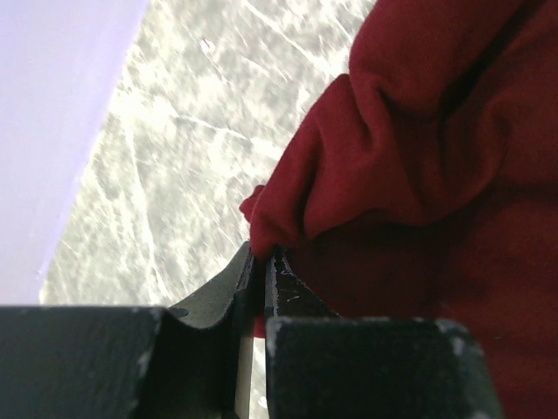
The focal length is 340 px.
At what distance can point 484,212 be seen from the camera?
0.132 meters

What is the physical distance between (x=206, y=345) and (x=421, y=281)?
0.123m

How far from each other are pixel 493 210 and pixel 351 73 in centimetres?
7.8

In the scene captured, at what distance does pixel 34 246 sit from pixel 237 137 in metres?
0.274

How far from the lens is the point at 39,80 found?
10.88 inches

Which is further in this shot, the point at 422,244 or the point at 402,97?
the point at 422,244

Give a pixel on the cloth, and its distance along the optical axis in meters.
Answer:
(420, 157), 0.114 meters

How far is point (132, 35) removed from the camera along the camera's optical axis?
30.0 centimetres

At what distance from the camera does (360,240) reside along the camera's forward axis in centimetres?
14.0

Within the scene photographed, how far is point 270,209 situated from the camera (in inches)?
4.72

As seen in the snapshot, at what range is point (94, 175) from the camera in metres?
0.329

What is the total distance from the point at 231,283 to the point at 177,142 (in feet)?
0.652

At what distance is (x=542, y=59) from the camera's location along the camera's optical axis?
0.372ft

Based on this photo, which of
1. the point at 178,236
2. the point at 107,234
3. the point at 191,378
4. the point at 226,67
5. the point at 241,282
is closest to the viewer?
the point at 191,378

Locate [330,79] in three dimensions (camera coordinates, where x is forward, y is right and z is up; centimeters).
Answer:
(20.2, 3.0, 7.7)

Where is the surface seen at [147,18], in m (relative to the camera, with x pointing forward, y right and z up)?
(0.292, -0.113, 0.164)

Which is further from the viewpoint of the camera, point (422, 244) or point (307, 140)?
point (422, 244)

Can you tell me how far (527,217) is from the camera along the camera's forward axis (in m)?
0.125
